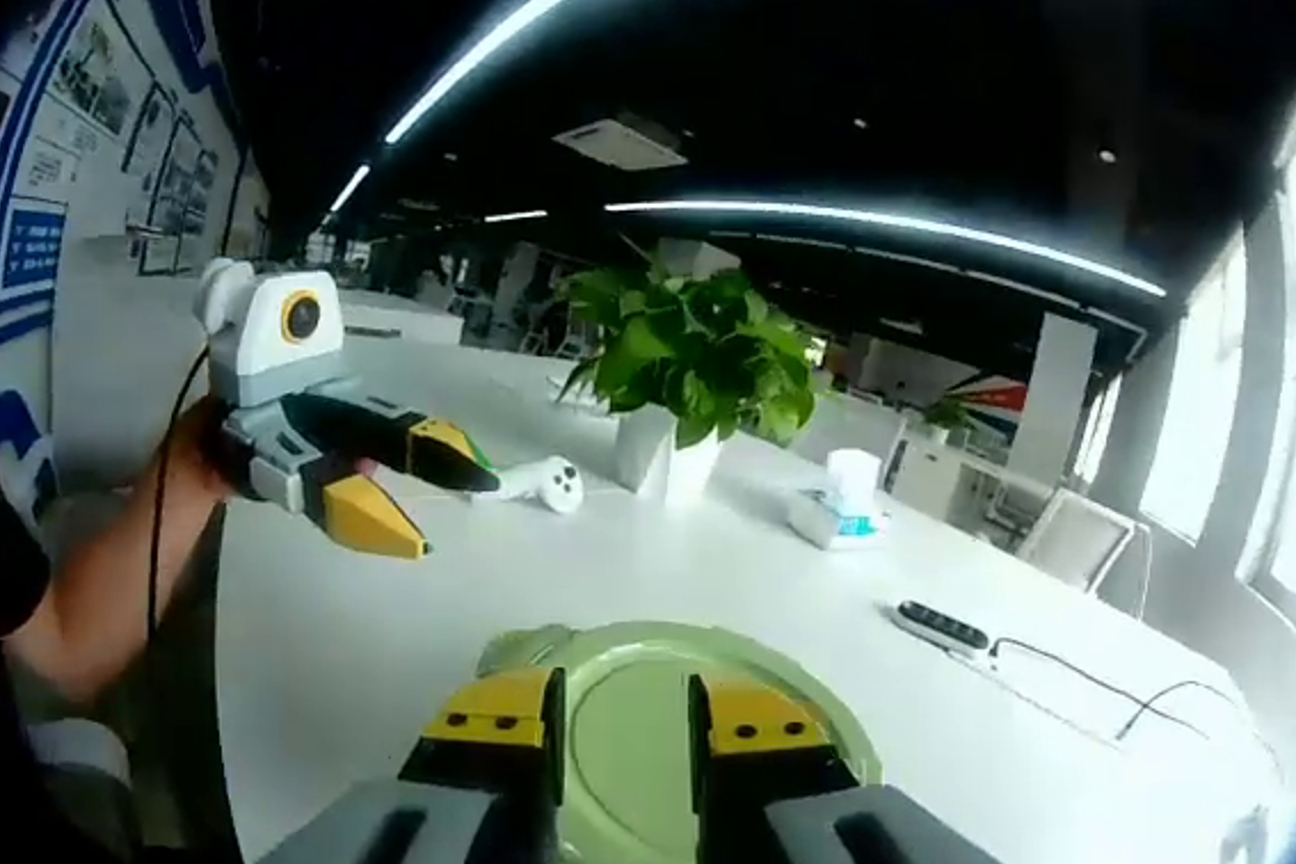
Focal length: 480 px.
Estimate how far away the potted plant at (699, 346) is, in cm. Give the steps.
True size ≈ 22.8 cm
Endpoints: (607, 402), (769, 304)
Size in pixels = sqrt((769 - 607)^2 + (402 - 304)^2) = 189 px
Depth = focal length * true size / size in pixels = 480 * 22.8 / 189 = 57.9 cm
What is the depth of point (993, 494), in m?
3.026
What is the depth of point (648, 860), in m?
0.113
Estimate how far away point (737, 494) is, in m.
0.773
